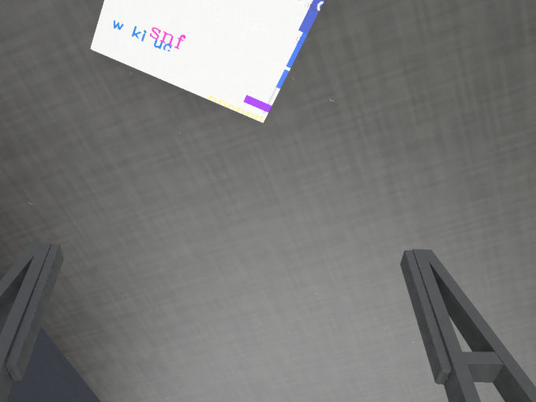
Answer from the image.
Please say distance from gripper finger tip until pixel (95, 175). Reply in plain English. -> The fingertips are 313 millimetres from pixel (95, 175).
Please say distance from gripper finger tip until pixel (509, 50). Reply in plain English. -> The fingertips are 301 millimetres from pixel (509, 50).
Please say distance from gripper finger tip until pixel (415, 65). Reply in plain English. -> The fingertips are 278 millimetres from pixel (415, 65).
